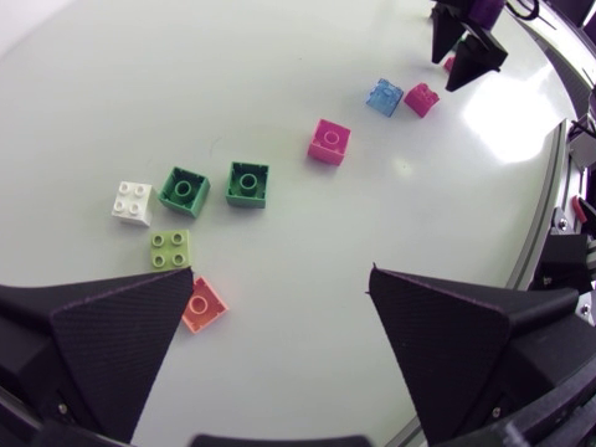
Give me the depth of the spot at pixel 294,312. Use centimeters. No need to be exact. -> From where the picture was taken, the spot at pixel 294,312 is about 21 centimeters away.
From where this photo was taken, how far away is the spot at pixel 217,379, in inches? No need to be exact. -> The spot at pixel 217,379 appears at a camera distance of 8 inches.
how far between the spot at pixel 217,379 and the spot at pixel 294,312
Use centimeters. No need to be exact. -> The real-world distance between the spot at pixel 217,379 and the spot at pixel 294,312 is approximately 8 centimeters.
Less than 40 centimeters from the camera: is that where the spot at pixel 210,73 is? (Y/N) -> Y
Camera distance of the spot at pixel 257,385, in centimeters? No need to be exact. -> The z-distance from the camera to the spot at pixel 257,385 is 19 centimeters.
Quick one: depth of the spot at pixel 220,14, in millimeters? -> In camera coordinates, the spot at pixel 220,14 has a depth of 312 millimeters.
